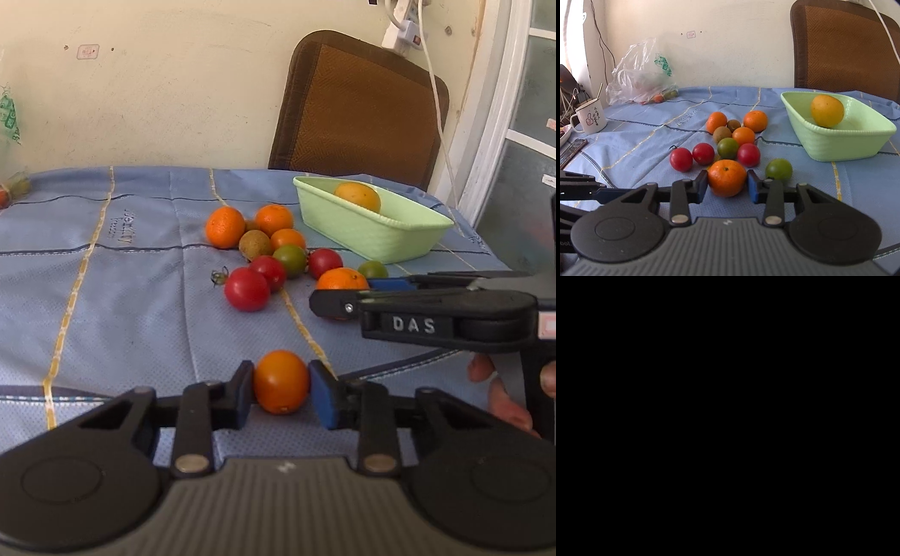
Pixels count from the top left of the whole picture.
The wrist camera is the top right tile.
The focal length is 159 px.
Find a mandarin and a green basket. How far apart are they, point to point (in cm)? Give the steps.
Mandarin: pixel (727, 177), depth ≈ 12.7 cm
Green basket: pixel (836, 146), depth ≈ 15.2 cm
Offset across the image ≈ 12.9 cm
Depth offset = 15.2 - 12.7 = 2.5 cm
Distance = sqrt(offset across the image^2 + depth offset^2) = sqrt(12.9^2 + 2.5^2) = 13.1 cm
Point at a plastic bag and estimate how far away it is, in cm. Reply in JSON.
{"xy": [641, 78], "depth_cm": 44.9}
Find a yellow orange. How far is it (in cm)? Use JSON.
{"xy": [827, 111], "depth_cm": 21.4}
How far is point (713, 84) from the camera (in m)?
0.51
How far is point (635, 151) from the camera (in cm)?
24.3
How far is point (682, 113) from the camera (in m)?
0.37
